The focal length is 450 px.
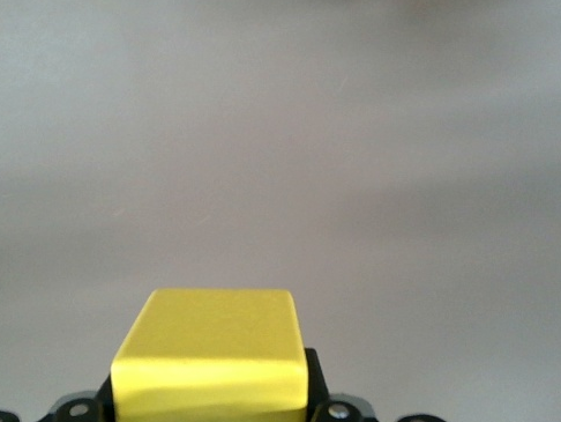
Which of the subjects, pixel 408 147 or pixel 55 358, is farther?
pixel 55 358

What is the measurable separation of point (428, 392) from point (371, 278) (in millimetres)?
183

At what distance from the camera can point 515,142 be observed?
48.4cm

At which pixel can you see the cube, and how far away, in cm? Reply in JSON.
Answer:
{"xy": [207, 375], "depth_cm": 11.4}

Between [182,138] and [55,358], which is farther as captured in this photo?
[55,358]

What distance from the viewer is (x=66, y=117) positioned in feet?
1.527

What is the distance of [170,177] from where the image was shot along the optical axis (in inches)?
19.22

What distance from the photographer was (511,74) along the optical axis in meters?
0.462

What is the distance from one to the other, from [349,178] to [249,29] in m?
0.186

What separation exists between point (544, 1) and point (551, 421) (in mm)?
509

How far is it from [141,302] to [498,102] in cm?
45.7

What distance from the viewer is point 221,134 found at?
0.475 metres

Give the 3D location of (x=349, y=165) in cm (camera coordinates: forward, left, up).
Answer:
(48.8, -7.3, 4.9)

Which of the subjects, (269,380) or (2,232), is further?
(2,232)

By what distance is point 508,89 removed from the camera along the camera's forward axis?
46.6 cm

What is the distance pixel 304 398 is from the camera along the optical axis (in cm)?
11.8

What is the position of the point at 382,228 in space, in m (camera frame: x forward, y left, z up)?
(0.511, -0.114, -0.019)

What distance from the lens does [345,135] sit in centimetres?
47.8
